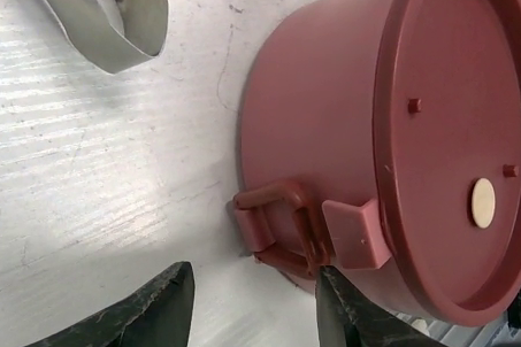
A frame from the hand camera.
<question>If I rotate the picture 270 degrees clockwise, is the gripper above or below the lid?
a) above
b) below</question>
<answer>b</answer>
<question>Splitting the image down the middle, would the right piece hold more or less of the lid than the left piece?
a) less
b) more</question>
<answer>b</answer>
